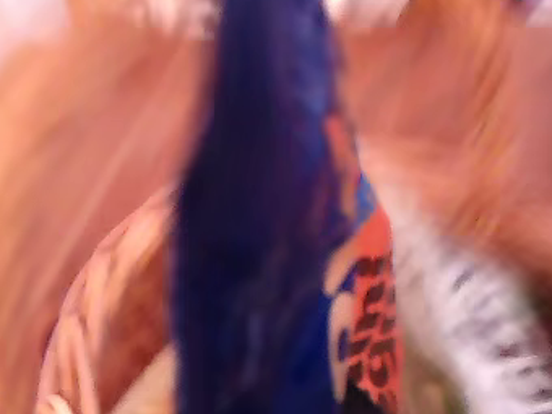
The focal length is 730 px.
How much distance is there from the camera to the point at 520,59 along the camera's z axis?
42.0 cm

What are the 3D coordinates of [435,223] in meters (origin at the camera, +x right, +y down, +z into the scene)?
(0.056, 0.006, 0.259)

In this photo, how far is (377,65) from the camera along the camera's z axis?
0.46m

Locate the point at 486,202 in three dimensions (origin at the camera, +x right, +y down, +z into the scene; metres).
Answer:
(0.075, -0.002, 0.261)

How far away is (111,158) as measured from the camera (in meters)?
0.50

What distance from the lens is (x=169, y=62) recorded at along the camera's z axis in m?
0.55

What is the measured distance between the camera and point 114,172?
48.5cm

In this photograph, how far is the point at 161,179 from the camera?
0.46 m

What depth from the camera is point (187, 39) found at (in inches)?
21.93

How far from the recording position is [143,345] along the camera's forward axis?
0.26m

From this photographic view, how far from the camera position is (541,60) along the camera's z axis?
413 millimetres
